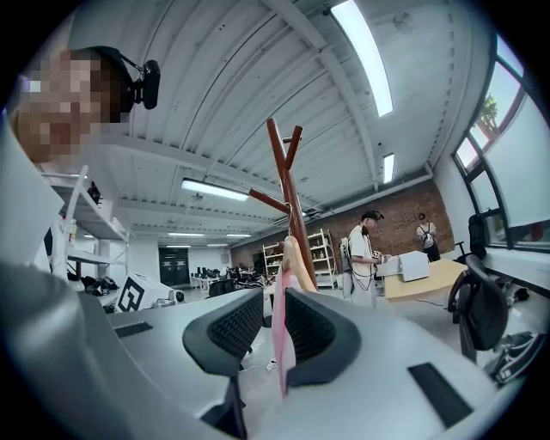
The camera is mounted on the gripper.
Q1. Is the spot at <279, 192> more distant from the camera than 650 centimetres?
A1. no

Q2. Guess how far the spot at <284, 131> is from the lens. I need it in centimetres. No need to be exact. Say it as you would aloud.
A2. one hundred fifty-four centimetres

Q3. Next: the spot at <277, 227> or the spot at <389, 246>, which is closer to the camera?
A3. the spot at <389, 246>

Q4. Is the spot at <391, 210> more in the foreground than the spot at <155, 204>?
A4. no

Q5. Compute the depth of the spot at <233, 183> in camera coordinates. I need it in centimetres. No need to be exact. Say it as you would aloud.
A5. two hundred thirty-eight centimetres

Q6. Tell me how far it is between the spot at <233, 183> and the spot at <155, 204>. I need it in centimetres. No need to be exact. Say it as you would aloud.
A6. one hundred ninety-four centimetres

